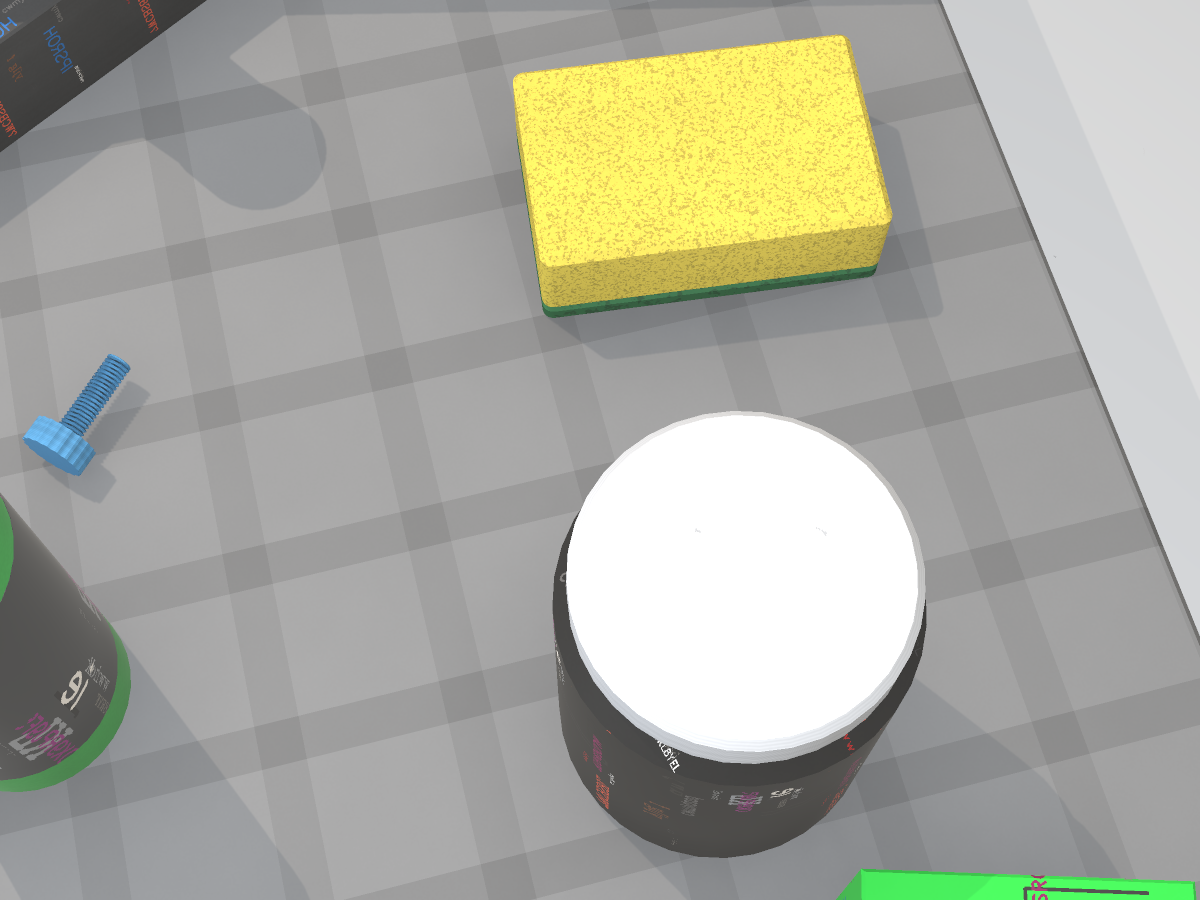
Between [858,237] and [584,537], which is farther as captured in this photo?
[858,237]

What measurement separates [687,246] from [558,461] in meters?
0.07

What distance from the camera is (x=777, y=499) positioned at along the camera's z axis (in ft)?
1.27

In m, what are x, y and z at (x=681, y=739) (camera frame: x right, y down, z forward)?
(0.017, 0.061, 0.369)

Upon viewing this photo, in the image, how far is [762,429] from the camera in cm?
39.4

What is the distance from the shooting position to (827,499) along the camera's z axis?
38.7 cm

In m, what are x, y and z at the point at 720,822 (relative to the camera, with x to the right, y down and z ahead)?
(0.029, 0.089, 0.420)

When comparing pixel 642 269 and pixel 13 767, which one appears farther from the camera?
pixel 642 269

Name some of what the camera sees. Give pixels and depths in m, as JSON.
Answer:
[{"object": "jar", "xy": [734, 630], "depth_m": 0.375}, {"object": "bolt", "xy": [69, 431], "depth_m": 0.497}]

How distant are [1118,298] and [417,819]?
43.12 inches

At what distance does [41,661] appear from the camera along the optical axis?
416 millimetres

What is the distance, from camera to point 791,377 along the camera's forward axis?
52.4cm

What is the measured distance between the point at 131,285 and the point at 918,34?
0.26m

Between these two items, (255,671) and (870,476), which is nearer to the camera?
(870,476)

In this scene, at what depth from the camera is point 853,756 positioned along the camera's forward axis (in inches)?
15.41

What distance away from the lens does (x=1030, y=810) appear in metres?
0.47

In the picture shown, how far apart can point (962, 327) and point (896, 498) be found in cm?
15.7

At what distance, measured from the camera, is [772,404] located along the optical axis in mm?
521
